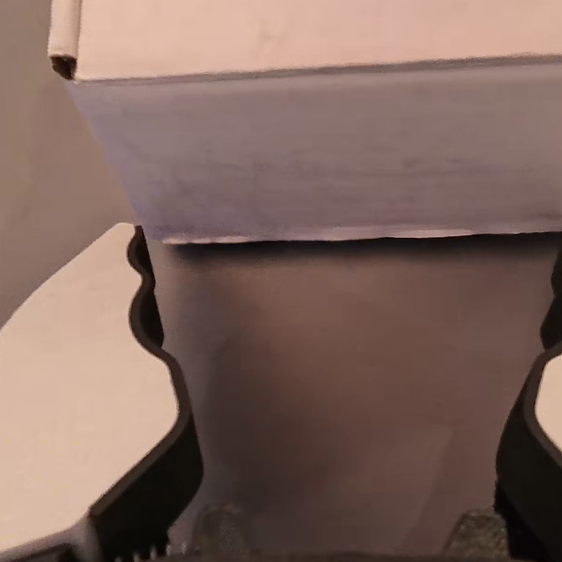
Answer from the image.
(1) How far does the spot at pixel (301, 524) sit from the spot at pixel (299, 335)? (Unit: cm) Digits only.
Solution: 5.3
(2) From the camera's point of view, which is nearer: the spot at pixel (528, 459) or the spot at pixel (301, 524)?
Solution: spot at pixel (528, 459)
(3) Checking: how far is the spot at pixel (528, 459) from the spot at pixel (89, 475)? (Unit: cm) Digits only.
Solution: 5.8
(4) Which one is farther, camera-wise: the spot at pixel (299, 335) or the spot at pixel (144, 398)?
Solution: spot at pixel (299, 335)
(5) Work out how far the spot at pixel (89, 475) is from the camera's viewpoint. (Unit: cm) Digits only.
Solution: 7.0
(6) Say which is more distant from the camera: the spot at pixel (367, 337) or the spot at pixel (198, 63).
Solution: spot at pixel (367, 337)
